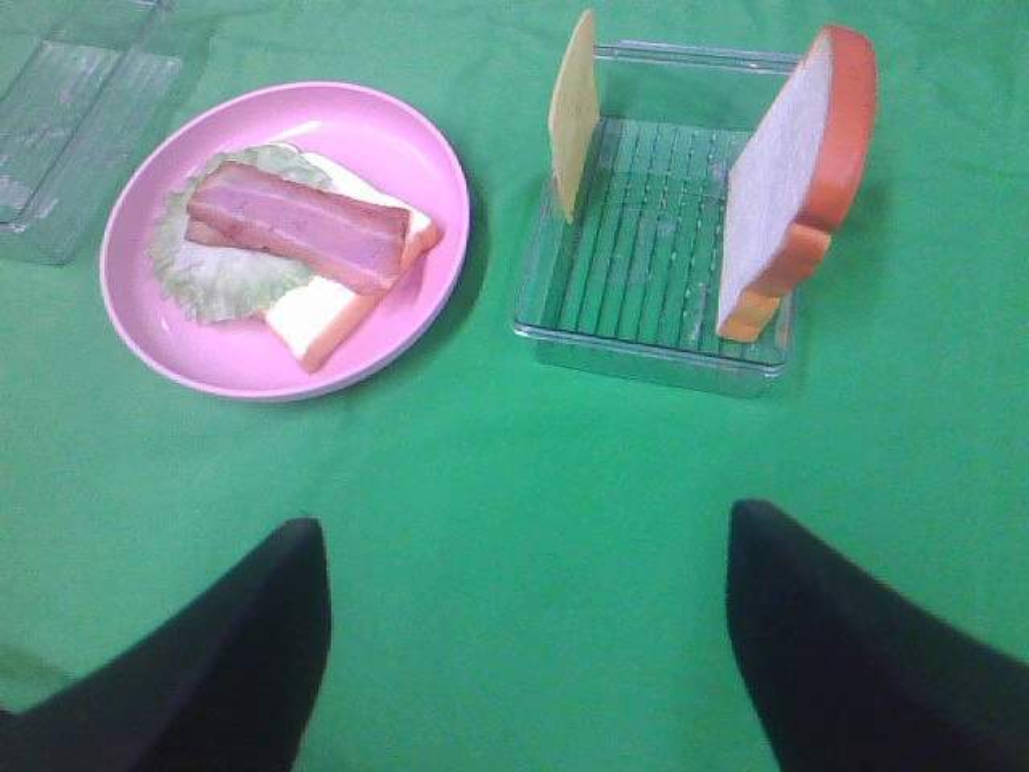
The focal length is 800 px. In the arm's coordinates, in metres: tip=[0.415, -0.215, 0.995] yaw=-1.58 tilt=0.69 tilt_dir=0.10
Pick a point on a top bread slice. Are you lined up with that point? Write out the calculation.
Top bread slice: pixel (795, 177)
Going straight down, the gripper lands at: (554, 604)
Gap right in the picture: about 0.107 m
Gap up in the picture: about 0.172 m
Picture right, in the arm's axes = (cos(yaw), sin(yaw)) = (cos(-1.58), sin(-1.58)) = (-0.009, -1.000)
Picture up, in the arm's axes = (-sin(yaw), cos(yaw)) = (1.000, -0.009)
Move = gap right * picture right + gap up * picture up = 0.107 * (-0.009, -1.000) + 0.172 * (1.000, -0.009) = (0.171, -0.109) m
New position = tip + move = (0.415, -0.215) + (0.171, -0.109) = (0.586, -0.324) m
Length of the move = sqrt(0.171^2 + (-0.109)^2) = 0.203 m
Lined up (within 0.02 m)? 0.203 >= 0.02, so no
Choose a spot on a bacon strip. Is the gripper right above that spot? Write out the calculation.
Bacon strip: pixel (248, 208)
Going straight down, the gripper lands at: (554, 604)
Gap right in the picture: about -0.167 m
Gap up in the picture: about 0.213 m
Picture right, in the arm's axes = (cos(yaw), sin(yaw)) = (cos(-1.58), sin(-1.58)) = (-0.009, -1.000)
Picture up, in the arm's axes = (-sin(yaw), cos(yaw)) = (1.000, -0.009)
Move = gap right * picture right + gap up * picture up = -0.167 * (-0.009, -1.000) + 0.213 * (1.000, -0.009) = (0.215, 0.165) m
New position = tip + move = (0.415, -0.215) + (0.215, 0.165) = (0.630, -0.050) m
Length of the move = sqrt(0.215^2 + 0.165^2) = 0.271 m
Lined up (within 0.02 m)? 0.271 >= 0.02, so no
